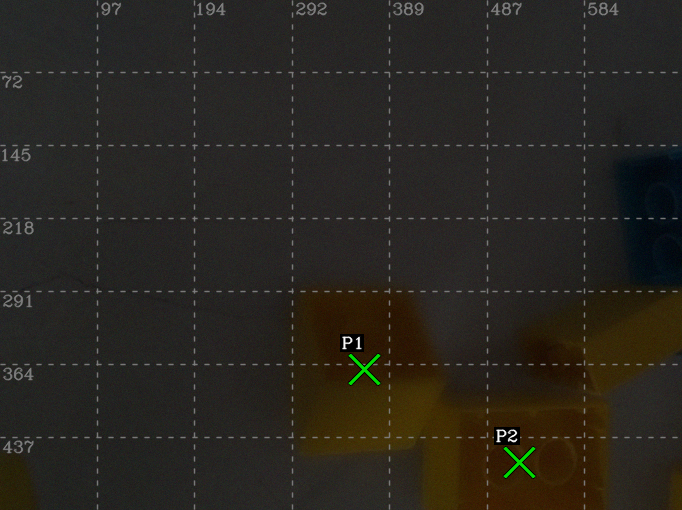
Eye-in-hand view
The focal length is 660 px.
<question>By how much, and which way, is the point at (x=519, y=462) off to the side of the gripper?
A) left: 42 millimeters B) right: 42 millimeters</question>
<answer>B) right: 42 millimeters</answer>
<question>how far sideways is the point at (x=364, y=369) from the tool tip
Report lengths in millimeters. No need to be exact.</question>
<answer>right: 1 millimeter</answer>
